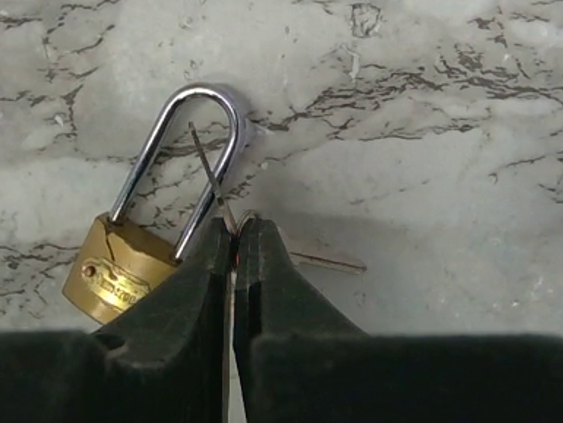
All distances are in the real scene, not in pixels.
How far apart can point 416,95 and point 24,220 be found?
0.12 meters

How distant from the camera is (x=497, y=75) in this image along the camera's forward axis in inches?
5.61

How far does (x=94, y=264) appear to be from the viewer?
6.28 inches

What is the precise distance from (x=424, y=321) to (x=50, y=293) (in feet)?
0.36

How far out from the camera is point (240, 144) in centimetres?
15.7

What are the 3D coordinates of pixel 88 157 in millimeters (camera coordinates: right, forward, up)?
(-56, 165, 16)

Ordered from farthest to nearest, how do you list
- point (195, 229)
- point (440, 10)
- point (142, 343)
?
point (195, 229) → point (440, 10) → point (142, 343)

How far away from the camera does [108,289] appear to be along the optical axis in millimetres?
159

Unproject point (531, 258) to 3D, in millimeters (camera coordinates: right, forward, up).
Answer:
(64, 151, -12)

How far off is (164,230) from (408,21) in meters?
0.09

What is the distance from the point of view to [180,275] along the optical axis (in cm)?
10.4

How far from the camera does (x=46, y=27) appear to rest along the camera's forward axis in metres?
0.16

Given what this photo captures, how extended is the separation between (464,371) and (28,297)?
17.0 centimetres

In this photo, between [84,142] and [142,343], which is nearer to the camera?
[142,343]

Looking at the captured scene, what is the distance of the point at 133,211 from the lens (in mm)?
167

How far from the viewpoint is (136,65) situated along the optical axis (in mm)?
157

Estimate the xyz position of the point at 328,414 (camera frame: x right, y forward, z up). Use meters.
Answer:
(0.003, 0.033, -0.011)

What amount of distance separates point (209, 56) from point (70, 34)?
42mm

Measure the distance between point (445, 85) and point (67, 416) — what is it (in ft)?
0.43

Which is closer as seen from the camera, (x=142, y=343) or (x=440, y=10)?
(x=142, y=343)

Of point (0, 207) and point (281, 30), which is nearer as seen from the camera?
point (281, 30)

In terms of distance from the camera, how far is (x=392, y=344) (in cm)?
3.5

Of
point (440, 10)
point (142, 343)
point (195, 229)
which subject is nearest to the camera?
point (142, 343)
